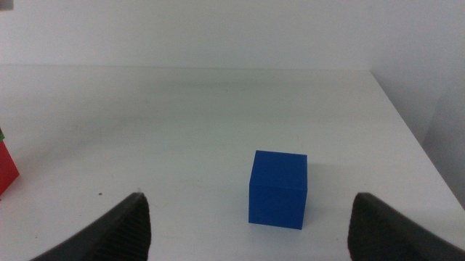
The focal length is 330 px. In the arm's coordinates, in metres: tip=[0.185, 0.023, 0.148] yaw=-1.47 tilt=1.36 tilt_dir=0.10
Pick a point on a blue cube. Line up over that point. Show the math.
Blue cube: pixel (277, 189)
Going straight down, the gripper lands: below the picture
Error right in the picture ~ 0.033 m
Error up in the picture ~ 0.125 m
Picture right, in the arm's axes = (cos(yaw), sin(yaw)) = (cos(-1.47), sin(-1.47)) = (0.101, -0.995)
Picture up, in the arm's axes = (-sin(yaw), cos(yaw)) = (0.995, 0.101)
Move = error right * picture right + error up * picture up = 0.033 * (0.101, -0.995) + 0.125 * (0.995, 0.101) = (0.128, -0.020) m
Target = tip + move = (0.185, 0.023) + (0.128, -0.020) = (0.313, 0.003) m
Distance to move = sqrt(0.128**2 + (-0.020)**2) = 0.130 m
Already lined up (within 0.02 m)? 0.130 >= 0.02, so no
